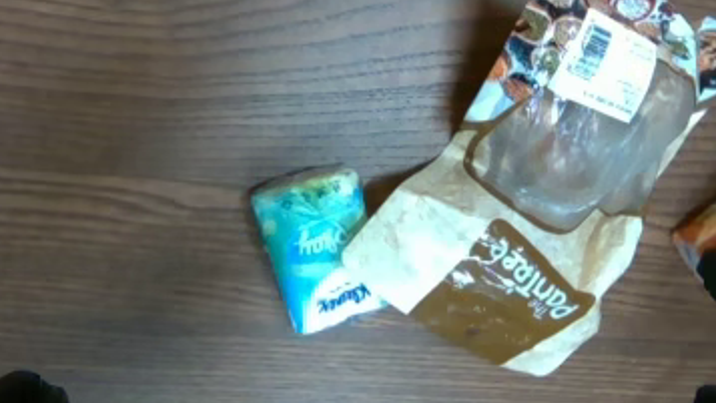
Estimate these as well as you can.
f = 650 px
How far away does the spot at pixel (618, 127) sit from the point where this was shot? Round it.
Estimated at 12 in.

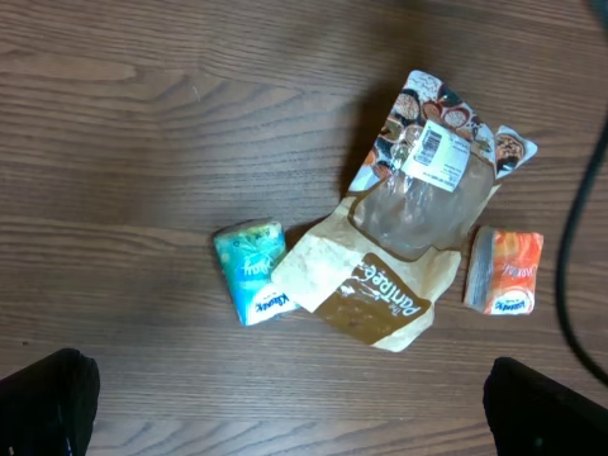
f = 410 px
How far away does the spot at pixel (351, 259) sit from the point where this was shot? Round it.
Estimated at 12 in.

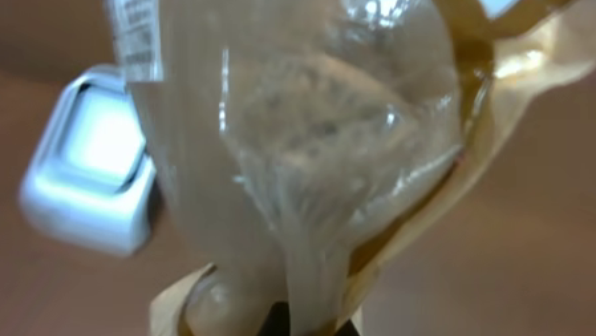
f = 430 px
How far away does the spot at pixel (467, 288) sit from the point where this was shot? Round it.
Estimated at 15 in.

